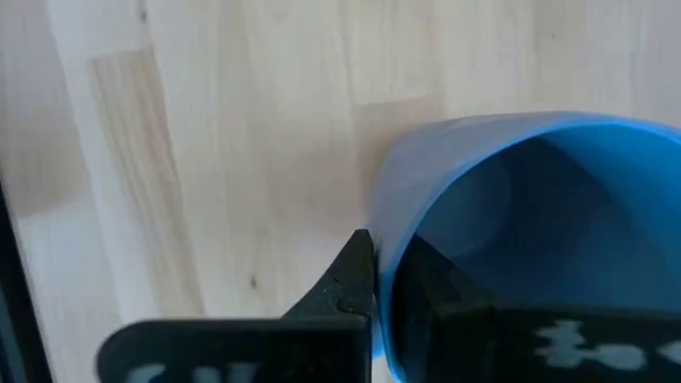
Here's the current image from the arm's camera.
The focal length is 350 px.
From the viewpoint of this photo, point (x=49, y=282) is 0.183 m away.
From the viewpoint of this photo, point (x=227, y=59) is 0.169 m away.
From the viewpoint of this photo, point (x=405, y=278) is 0.077 m away.
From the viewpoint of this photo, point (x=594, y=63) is 0.173 m away.
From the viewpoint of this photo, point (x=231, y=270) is 0.183 m away.
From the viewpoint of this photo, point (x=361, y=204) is 0.179 m away.
